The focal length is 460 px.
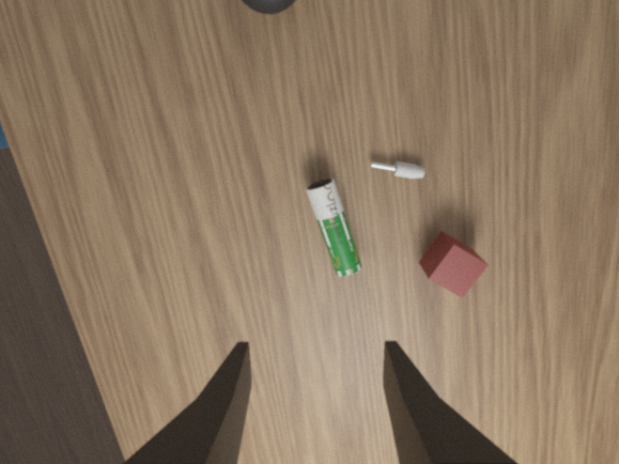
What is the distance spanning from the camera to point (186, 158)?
1.069 feet

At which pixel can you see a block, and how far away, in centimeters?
[452,264], 32.3 centimeters

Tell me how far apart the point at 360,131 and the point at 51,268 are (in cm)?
99.2

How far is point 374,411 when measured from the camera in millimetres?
401

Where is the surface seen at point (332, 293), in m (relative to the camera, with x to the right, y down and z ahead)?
(0.018, 0.049, 0.363)

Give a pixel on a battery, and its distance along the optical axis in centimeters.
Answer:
(334,226), 32.2 centimeters

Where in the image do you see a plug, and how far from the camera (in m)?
(401, 169), 0.321 m

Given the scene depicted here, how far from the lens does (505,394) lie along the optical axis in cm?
39.7

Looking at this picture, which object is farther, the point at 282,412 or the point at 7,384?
the point at 7,384

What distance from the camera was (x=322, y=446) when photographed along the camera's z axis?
16.27 inches

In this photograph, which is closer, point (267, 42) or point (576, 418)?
point (267, 42)

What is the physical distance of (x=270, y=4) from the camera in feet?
0.87

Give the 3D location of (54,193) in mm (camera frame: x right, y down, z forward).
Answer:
(-185, -28, 333)

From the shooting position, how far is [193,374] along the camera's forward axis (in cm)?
38.6

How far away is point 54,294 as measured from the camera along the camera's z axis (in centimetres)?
108.8

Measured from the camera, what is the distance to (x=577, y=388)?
15.60 inches

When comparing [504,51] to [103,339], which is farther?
[103,339]

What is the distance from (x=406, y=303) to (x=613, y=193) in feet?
0.57

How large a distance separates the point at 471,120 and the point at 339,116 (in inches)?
3.64

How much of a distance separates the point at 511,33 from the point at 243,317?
0.28m
